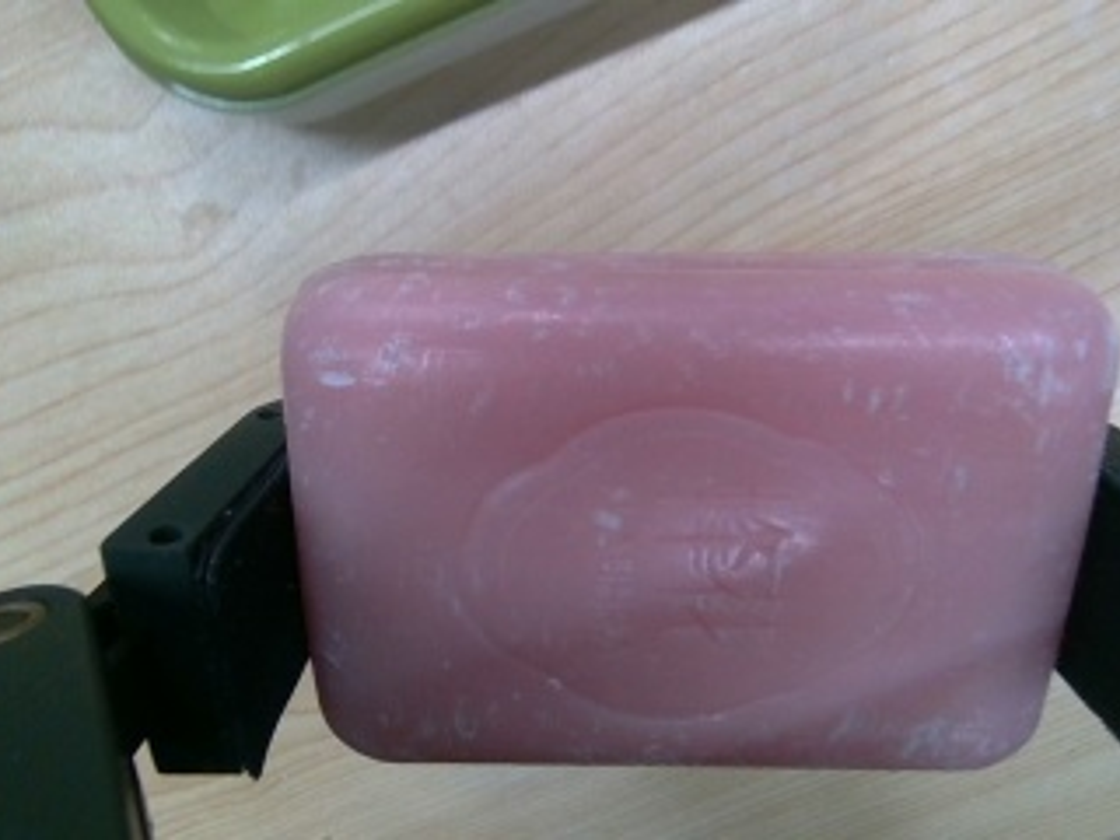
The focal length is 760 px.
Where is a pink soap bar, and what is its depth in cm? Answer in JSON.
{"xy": [698, 481], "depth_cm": 6.4}
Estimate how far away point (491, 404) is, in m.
0.06
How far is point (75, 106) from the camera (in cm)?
14.2
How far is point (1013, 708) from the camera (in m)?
0.07
